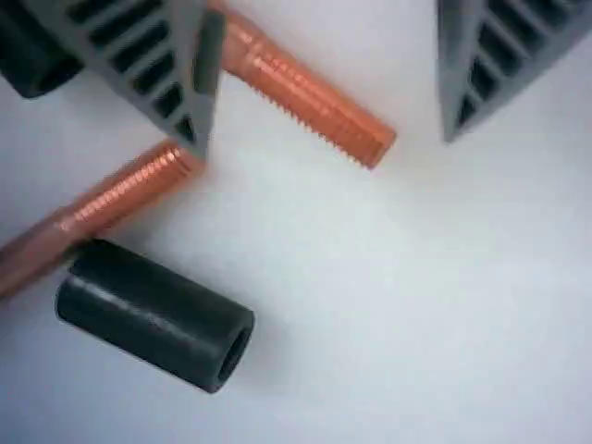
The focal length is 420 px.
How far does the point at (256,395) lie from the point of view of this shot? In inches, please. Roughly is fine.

Approx. 6 in.

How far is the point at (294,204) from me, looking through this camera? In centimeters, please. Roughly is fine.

Approx. 17 cm.

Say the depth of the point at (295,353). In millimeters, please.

Approx. 162 mm.

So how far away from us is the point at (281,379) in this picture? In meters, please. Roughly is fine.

Approx. 0.16 m.

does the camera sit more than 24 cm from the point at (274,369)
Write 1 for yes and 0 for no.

0

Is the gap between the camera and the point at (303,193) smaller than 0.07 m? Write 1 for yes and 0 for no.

0

